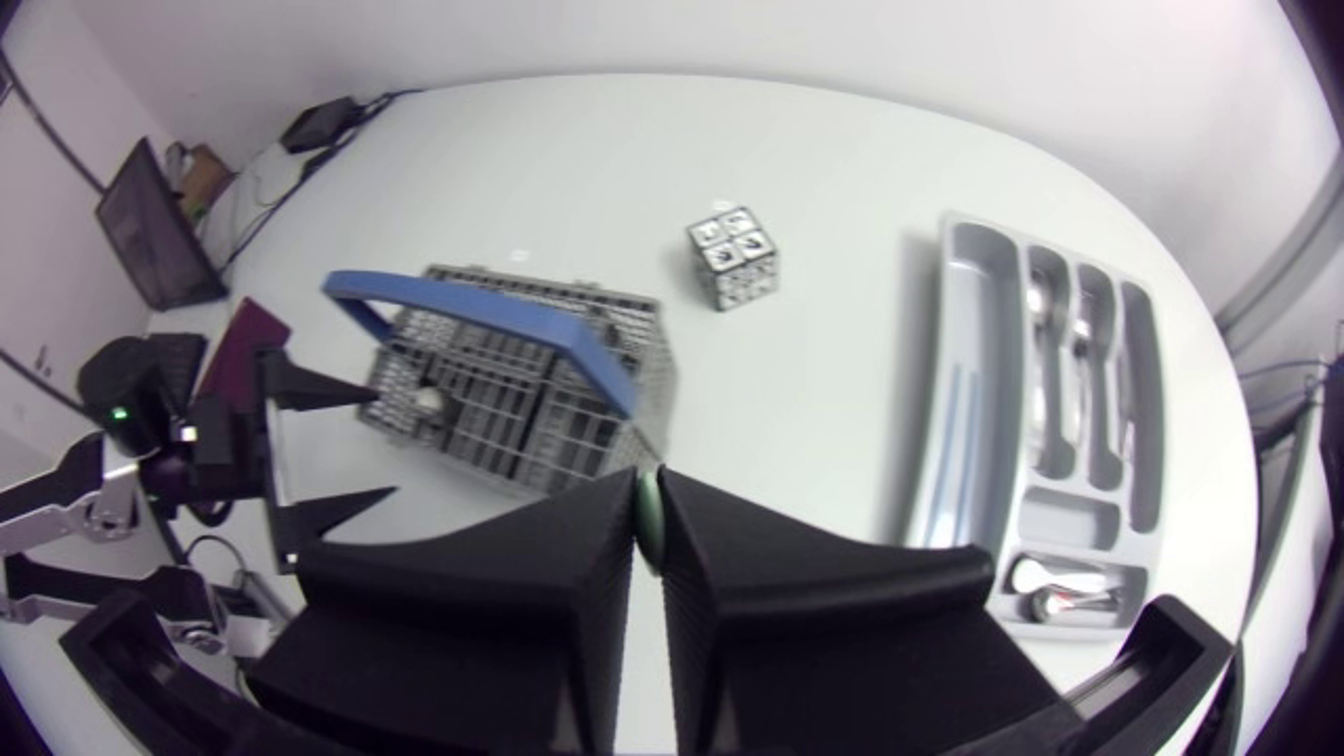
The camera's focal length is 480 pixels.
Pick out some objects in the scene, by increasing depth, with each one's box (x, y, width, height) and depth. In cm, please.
silver spoon: [1027, 269, 27, 197], 35.5 cm
black and white cube: [689, 208, 90, 103], 39.0 cm

